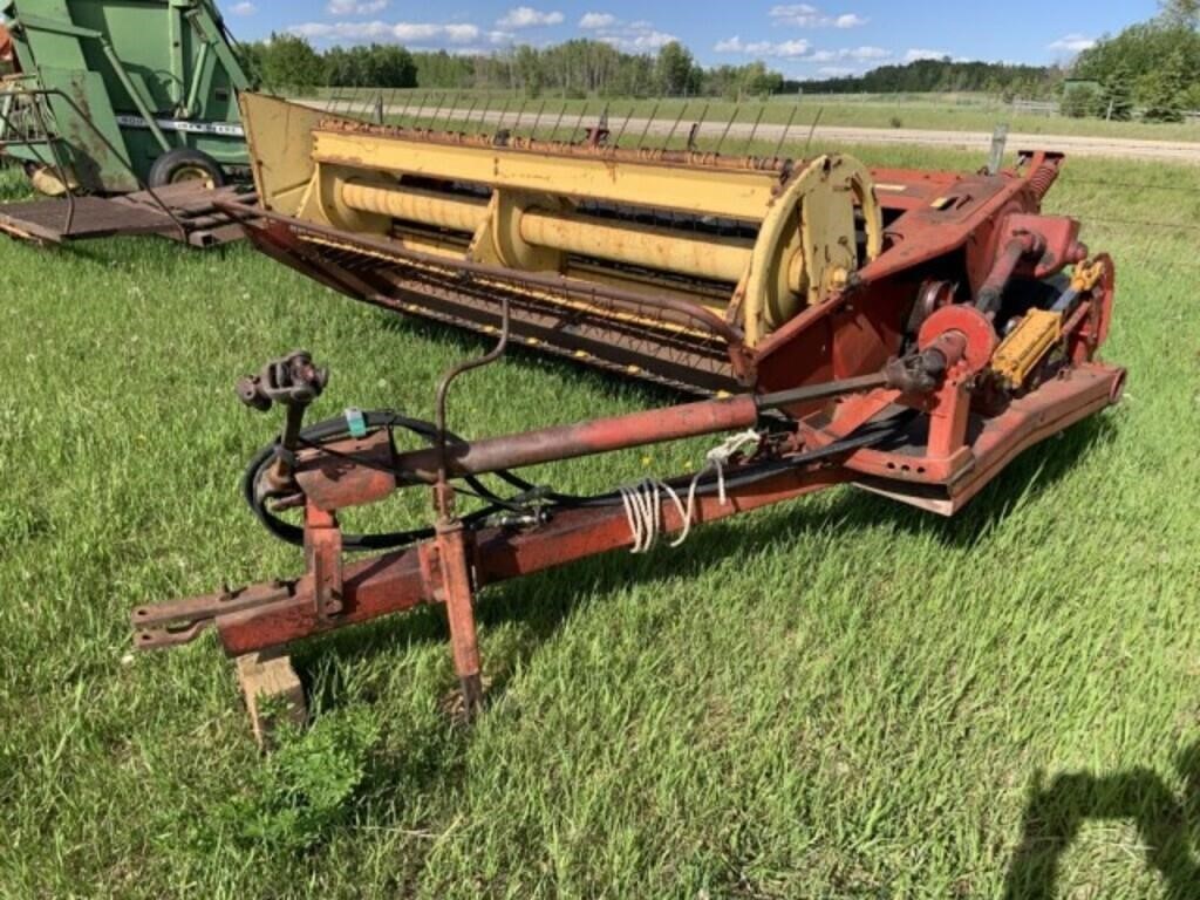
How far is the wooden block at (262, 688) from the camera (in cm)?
255.3
